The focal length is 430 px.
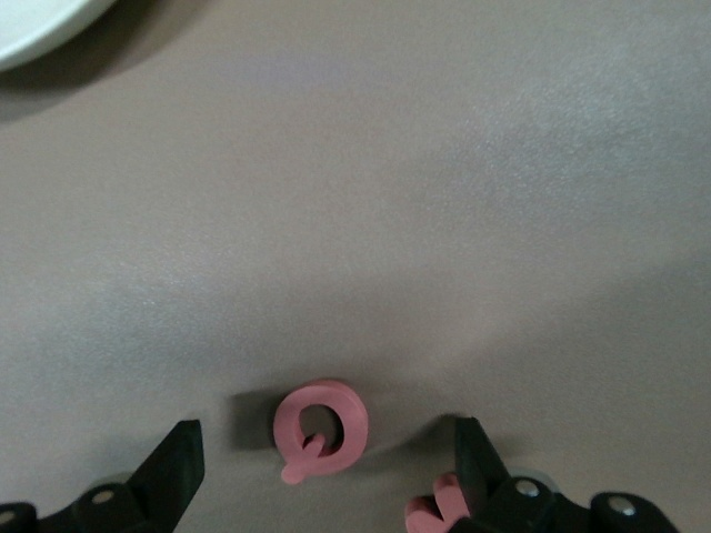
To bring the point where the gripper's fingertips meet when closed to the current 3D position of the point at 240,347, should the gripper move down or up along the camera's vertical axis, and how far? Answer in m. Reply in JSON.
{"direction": "up", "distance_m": 0.031}

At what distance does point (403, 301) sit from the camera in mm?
151

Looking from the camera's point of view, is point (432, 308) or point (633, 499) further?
point (432, 308)

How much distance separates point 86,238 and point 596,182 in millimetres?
183

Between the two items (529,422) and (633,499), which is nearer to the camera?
(633,499)

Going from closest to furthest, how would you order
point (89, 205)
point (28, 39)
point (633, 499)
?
point (633, 499) → point (28, 39) → point (89, 205)

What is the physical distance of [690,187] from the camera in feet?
0.461

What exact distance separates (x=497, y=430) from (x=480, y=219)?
0.075 metres

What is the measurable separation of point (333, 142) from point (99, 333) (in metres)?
0.114

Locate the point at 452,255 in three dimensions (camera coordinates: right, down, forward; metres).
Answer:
(0.033, -0.004, 0.149)

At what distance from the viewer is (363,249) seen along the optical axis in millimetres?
151

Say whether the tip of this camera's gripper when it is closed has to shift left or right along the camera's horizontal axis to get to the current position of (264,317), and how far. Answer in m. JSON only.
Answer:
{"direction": "left", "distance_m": 0.023}

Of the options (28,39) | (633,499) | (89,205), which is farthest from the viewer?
(89,205)

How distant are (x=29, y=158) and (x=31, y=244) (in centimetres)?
3.2

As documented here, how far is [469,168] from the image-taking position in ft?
0.479

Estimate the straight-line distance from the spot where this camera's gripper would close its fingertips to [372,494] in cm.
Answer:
3.0

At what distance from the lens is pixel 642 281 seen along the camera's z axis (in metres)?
0.144

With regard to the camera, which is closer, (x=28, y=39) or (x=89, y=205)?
(x=28, y=39)

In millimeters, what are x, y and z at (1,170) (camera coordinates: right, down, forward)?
(-133, -37, 159)

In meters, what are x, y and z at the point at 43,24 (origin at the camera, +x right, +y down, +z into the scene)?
(-0.093, -0.072, 0.126)

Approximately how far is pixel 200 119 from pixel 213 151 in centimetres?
1.2

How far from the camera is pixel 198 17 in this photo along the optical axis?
149 mm

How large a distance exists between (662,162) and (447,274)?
8.0 centimetres

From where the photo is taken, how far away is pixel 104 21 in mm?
151

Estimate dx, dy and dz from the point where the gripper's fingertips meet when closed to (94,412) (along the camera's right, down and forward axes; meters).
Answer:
(-0.091, -0.004, 0.001)

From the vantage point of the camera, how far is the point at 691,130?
139 millimetres

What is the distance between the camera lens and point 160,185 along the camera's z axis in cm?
15.5
